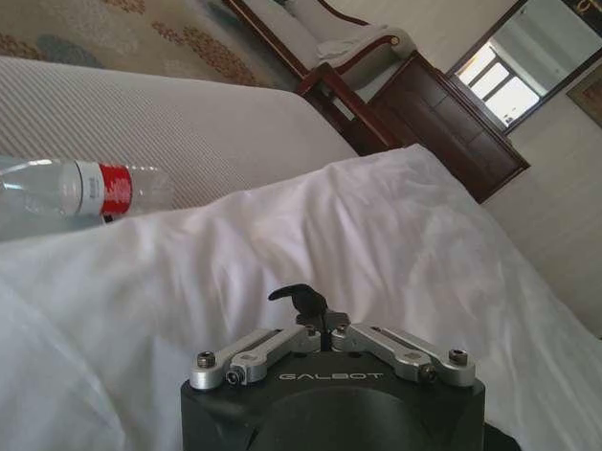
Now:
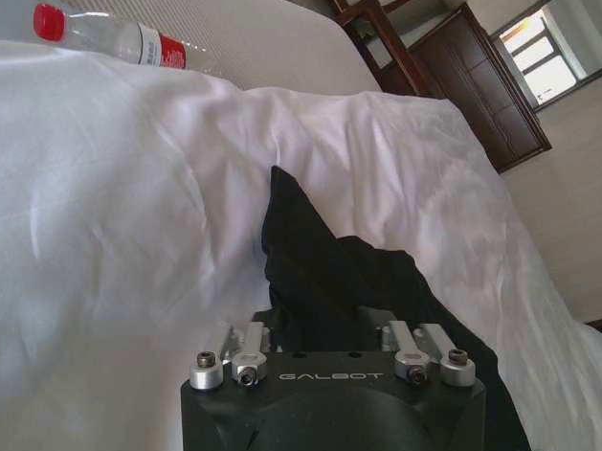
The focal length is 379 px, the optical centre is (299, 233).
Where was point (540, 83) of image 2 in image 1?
[503, 106]
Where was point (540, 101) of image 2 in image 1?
[507, 124]
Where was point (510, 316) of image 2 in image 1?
[527, 375]
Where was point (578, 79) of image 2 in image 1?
[540, 96]
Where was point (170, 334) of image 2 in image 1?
out of view
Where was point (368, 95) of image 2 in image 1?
[333, 167]
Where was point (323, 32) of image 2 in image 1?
[282, 106]
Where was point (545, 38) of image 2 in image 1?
[498, 64]
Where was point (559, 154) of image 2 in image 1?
[539, 170]
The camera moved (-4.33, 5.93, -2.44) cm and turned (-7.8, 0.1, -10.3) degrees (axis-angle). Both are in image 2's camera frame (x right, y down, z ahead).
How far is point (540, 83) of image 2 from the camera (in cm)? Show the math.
Match in image 1: (503, 106)
Lens distortion: small
With the camera's turn undone = (503, 106) rotated by (7.8, -0.1, 10.3) degrees = (538, 88)
Shift in y = 88 - 83 = 5 px, too small to triangulate
Estimated depth ~ 284.2 cm
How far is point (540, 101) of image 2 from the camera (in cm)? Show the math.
Match in image 1: (507, 124)
Lens distortion: small
With the camera's turn undone = (507, 124) rotated by (7.8, -0.1, 10.3) degrees = (537, 108)
Shift in y = 108 - 101 = 7 px, too small to triangulate
Estimated depth ~ 286.7 cm
